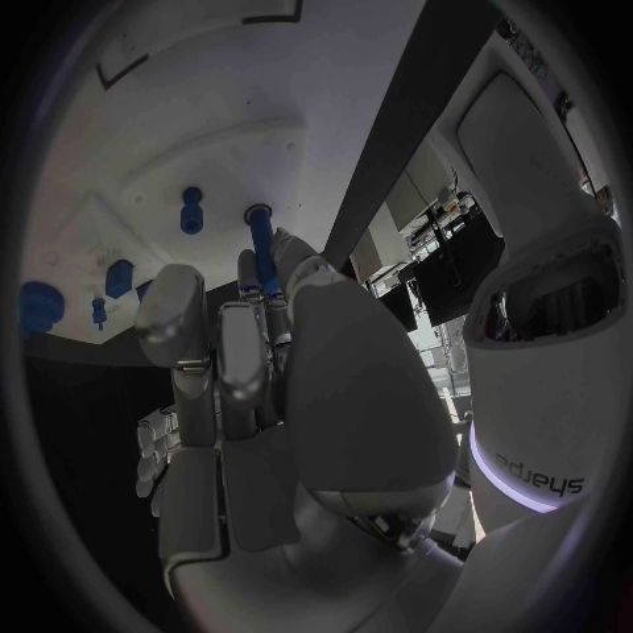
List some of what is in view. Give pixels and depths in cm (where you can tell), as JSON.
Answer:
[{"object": "white task board", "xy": [199, 119]}, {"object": "slim blue peg", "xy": [263, 249], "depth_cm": 11.4}]

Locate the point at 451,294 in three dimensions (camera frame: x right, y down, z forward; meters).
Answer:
(0.785, -0.096, 0.819)

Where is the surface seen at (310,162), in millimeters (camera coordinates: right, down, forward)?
(-1, -85, 106)

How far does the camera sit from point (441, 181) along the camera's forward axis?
2.046 feet

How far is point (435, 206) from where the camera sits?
0.741 m

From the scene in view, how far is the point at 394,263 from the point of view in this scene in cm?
132.6

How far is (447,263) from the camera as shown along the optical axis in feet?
2.612

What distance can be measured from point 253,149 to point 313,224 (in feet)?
0.343

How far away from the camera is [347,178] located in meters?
0.133

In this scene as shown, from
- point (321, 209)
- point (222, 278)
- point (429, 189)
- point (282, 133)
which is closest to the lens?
point (282, 133)

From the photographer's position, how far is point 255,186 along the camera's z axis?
0.101 meters

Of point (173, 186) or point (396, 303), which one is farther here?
point (396, 303)

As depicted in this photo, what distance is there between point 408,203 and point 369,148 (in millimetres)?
938

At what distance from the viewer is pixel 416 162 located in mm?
701

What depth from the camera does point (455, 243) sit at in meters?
0.766

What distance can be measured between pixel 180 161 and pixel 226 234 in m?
0.068

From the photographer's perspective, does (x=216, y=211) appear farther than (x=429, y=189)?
No

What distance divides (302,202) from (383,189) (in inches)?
3.77
